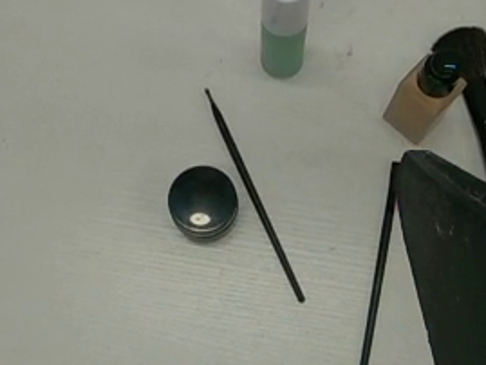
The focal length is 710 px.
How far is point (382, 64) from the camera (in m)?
0.519
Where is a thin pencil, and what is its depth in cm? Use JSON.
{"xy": [228, 138], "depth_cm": 50.1}
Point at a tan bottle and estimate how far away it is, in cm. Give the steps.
Location: (429, 89)
Opposite edges: (407, 76), (446, 109)
Size in the image = sqrt((446 - 407)^2 + (109 - 76)^2) = 51 px
Actual size: about 3.1 cm
Depth = focal length * actual size / size in the image = 710 * 3.1 / 51 = 43.2 cm
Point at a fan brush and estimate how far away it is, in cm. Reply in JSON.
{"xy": [465, 38], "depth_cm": 50.7}
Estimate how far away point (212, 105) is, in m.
0.512
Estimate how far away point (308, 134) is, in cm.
50.1
